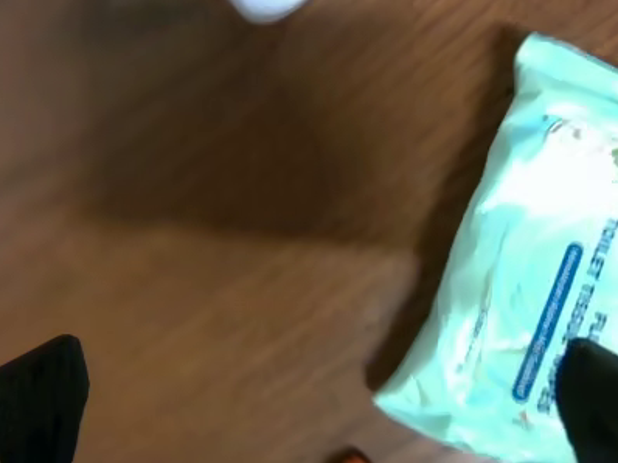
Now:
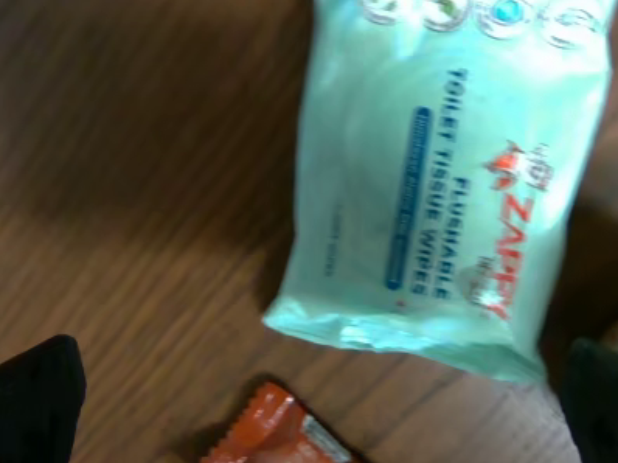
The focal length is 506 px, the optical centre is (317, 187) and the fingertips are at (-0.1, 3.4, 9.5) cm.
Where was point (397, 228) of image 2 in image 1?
[533, 345]
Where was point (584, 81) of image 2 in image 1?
out of view
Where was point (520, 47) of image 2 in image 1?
out of view
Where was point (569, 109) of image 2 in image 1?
out of view
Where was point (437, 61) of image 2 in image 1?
[599, 207]
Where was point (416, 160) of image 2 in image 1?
[562, 289]
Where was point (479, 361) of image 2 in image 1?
out of view
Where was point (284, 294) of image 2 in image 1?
[410, 379]
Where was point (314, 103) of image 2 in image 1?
[477, 218]
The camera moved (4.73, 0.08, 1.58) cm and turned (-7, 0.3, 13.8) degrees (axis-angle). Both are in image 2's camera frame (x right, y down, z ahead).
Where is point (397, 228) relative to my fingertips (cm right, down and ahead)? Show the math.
Match in image 1: (533, 345)
Lens distortion: small
Without the rotation = (533, 345) rotated by (7, -0.3, -13.8) degrees = (548, 226)
Disparity in x = 548 - 397 = 151 px
Pixels from centre = 548 - 317 = 231 px
Depth = (focal length · move right - pixels from centre · move ahead) / disparity = (506 · 4.73 - 231 · 1.58) / 151 = (2393.38 - 364.98) / 151 = 2028.4 / 151 = 13.4 cm
Right of the camera = (x - centre x) · depth / focal length = (397 - 317) · 13.4 / 506 = 2.1 cm
Down from the camera = (y - centre y) · depth / focal length = (228 - 187) · 13.4 / 506 = 1.1 cm
Offset = (right, down, depth) - fingertips = (2.1, 1.1, 13.4) - (-0.1, 3.4, 9.5) = (2.2, -2.3, 3.9) cm
Between the fingers? no
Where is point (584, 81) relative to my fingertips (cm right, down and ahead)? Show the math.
Match in image 1: out of view, so can't triangulate
Depth by eye ≈ 12.3 cm
Right of the camera = (x - centre x) · depth / focal length = (584 - 317) · 12.3 / 506 = 6.5 cm
Down from the camera = (y - centre y) · depth / focal length = (81 - 187) · 12.3 / 506 = -2.6 cm
Offset = (right, down, depth) - fingertips = (6.5, -2.6, 12.3) - (-0.1, 3.4, 9.5) = (6.6, -6.0, 2.8) cm
Between the fingers? no
